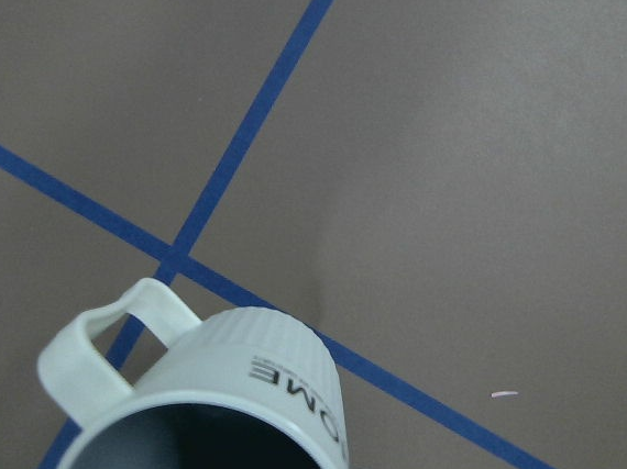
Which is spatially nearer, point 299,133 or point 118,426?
point 118,426

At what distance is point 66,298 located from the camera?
26.1cm

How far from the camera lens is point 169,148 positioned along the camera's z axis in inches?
10.37

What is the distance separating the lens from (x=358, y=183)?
10.66 inches

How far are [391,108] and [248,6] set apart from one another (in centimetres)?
9.3

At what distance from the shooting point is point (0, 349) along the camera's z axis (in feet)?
0.849

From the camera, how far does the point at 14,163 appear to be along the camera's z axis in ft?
0.845

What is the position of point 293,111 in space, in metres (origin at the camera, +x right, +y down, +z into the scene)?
(-0.011, -0.065, 0.268)

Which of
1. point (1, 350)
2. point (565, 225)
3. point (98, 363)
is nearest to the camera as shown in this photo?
point (98, 363)

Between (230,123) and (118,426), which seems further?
(230,123)

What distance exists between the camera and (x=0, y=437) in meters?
0.260

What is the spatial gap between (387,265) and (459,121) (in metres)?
0.087

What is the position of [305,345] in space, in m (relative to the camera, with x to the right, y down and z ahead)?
(-0.002, 0.032, 0.149)

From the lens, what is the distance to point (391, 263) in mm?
273

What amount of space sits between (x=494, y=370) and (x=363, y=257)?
0.309ft

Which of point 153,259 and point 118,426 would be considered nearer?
point 118,426

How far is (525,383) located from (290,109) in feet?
0.639

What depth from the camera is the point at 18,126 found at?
25.8 centimetres

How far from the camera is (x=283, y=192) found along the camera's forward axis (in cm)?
26.8

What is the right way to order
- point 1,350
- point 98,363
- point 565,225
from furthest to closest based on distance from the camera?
point 565,225 → point 1,350 → point 98,363

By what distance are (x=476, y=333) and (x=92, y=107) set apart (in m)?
0.236

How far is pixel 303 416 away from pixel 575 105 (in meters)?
0.246

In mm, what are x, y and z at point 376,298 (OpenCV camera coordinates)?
(34, 34, 273)
